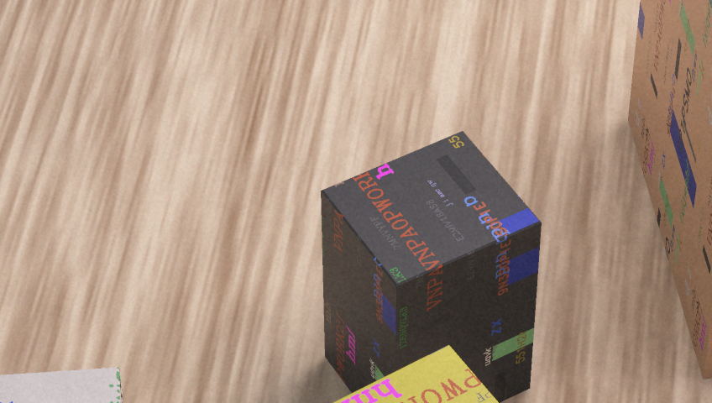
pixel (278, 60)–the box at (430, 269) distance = 1.0 feet.
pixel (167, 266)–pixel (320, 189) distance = 0.3 feet.
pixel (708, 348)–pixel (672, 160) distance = 0.3 feet.
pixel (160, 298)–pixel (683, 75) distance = 0.9 feet.
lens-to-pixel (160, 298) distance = 4.0 feet.
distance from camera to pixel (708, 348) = 3.9 feet.
